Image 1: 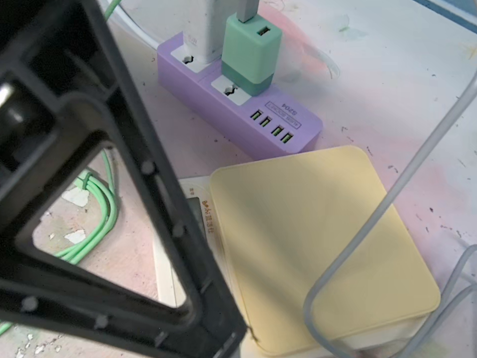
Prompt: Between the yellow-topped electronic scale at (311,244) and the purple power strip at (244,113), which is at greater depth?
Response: The purple power strip.

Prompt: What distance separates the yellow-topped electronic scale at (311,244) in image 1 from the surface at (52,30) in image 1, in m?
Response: 0.190m.

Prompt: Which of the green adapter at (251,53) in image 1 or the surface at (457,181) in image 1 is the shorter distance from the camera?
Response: The green adapter at (251,53) in image 1.

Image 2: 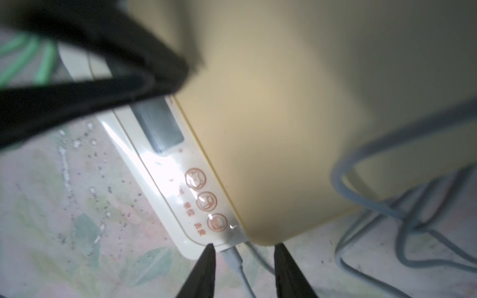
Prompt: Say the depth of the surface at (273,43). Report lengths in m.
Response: 0.071m.

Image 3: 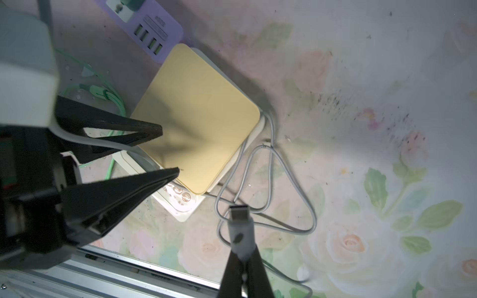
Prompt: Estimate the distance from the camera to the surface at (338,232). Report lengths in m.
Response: 0.230m.

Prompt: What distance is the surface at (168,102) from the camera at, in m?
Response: 0.197m.

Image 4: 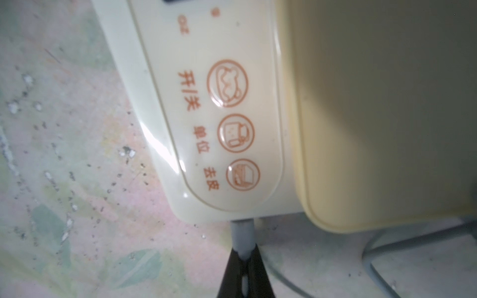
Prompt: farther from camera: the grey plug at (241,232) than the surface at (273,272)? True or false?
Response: False.

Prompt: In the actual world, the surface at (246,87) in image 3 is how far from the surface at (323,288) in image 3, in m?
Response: 0.286m.

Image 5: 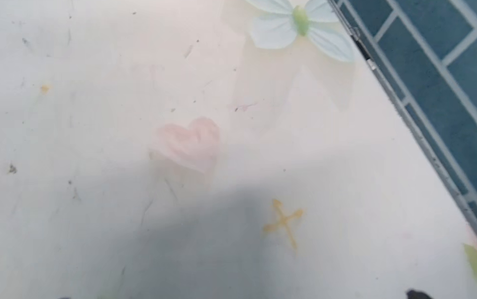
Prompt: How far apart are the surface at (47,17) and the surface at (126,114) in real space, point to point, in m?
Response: 0.089m.

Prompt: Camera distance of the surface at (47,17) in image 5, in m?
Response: 0.213m.

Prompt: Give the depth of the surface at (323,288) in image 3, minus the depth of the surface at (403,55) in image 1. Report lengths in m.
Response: -0.186m.

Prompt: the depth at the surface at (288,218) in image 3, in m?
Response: 0.235m.

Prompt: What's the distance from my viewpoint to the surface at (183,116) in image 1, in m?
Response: 0.322m.

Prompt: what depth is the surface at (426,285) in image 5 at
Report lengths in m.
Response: 0.199m.

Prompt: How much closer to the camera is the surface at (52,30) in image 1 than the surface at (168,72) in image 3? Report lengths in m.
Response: 0.131m.

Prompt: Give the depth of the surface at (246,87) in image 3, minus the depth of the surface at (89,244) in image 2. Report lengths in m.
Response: 0.092m.

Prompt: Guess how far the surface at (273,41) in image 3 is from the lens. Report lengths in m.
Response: 0.218m.

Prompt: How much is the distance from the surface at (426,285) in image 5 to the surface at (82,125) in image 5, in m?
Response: 0.212m.

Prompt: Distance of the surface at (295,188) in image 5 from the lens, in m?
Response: 0.204m.

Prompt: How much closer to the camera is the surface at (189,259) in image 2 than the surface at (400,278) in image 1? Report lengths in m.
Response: 0.088m.

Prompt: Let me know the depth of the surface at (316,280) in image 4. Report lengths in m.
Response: 0.109m.

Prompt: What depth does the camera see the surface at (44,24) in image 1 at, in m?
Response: 0.060m.

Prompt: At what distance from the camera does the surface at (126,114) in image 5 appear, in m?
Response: 0.197m.

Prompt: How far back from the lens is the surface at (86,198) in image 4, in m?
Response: 0.092m.

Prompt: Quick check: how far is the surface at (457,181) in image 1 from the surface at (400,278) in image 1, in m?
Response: 0.151m.

